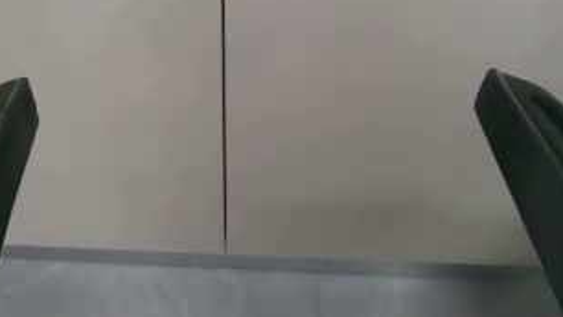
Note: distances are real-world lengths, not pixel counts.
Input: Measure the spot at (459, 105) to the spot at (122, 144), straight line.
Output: Roughly 32 cm.
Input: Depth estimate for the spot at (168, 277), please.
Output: Roughly 84 cm.
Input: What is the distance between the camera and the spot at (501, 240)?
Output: Roughly 73 cm.
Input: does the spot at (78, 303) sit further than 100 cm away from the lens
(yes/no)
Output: No.
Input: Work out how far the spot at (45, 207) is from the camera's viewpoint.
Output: Roughly 65 cm.
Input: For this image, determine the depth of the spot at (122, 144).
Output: Roughly 57 cm.
